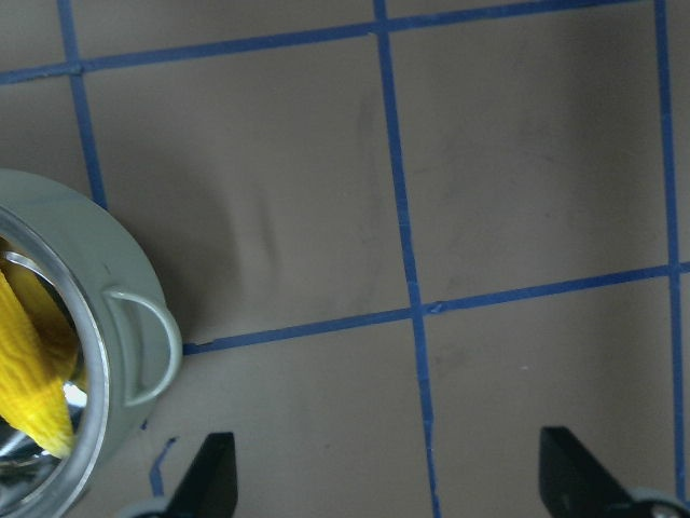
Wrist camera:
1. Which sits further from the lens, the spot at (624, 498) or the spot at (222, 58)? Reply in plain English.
Of the spot at (222, 58) and the spot at (624, 498), the camera is farther from the spot at (222, 58).
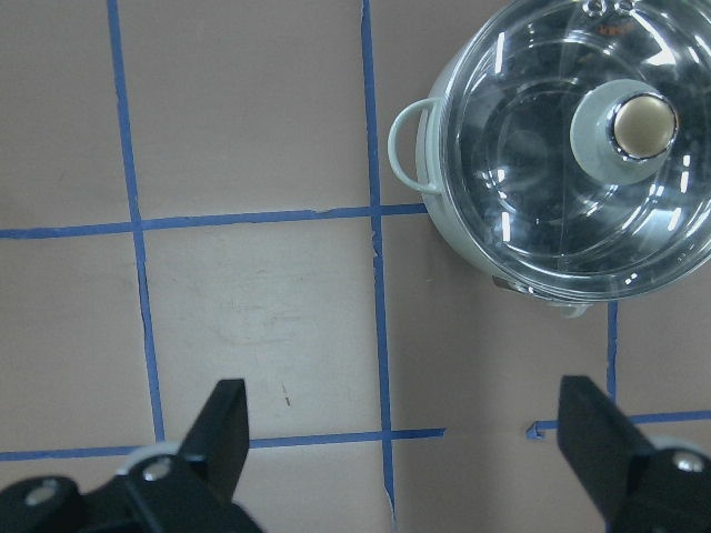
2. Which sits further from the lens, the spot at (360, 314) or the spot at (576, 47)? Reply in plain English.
Of the spot at (576, 47) and the spot at (360, 314), the camera is farther from the spot at (360, 314).
